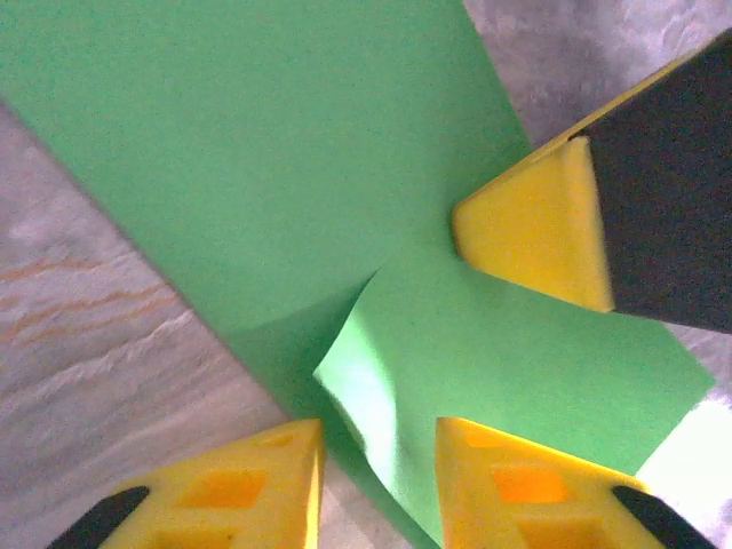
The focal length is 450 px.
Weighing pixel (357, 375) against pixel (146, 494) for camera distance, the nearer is pixel (146, 494).
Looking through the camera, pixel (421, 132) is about 11.2 cm away.
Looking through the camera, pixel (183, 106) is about 8.5 cm away.
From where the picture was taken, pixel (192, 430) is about 8.8 cm away.
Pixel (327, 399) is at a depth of 10.2 cm.
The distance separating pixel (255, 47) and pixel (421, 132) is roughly 4.3 cm.
